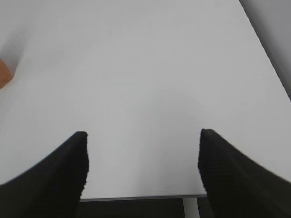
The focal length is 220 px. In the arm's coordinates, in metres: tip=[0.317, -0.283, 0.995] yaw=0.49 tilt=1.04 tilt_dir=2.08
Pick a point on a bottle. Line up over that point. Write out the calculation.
Bottle: at (3, 73)
Spot straight below the gripper: (149, 215)
Offset right in the image ≈ -0.270 m
Offset up in the image ≈ 0.247 m
Image right, in the arm's axes = (cos(yaw), sin(yaw)) = (cos(0.49), sin(0.49)) = (0.882, 0.471)
Image up, in the arm's axes = (-sin(yaw), cos(yaw)) = (-0.471, 0.882)
Move = offset right × image right + offset up × image up = -0.270 × (0.882, 0.471) + 0.247 × (-0.471, 0.882) = (-0.354, 0.091) m
Target = tip + move = (0.317, -0.283) + (-0.354, 0.091) = (-0.037, -0.192) m
Length of the move = √((-0.354)² + 0.091²) = 0.366 m
Lined up to begin with (within 0.02 m)? 0.366 ≥ 0.02, so no
